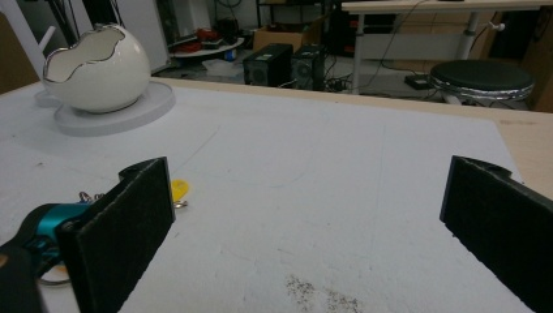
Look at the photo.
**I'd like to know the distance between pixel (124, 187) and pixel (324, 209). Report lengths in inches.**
7.5 inches

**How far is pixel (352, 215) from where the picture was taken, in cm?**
23.1 centimetres

